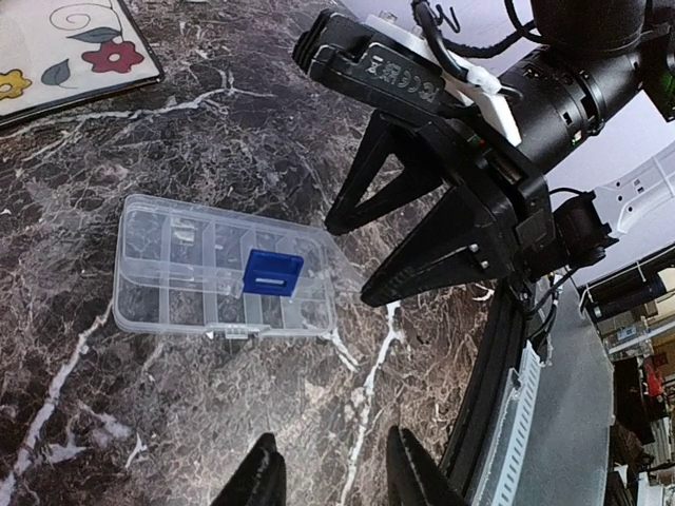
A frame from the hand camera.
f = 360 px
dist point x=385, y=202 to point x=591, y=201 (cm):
32.7
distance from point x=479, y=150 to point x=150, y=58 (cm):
22.3
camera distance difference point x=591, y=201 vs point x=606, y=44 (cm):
26.2
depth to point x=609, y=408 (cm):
56.1
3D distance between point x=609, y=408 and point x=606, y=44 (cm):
78.4
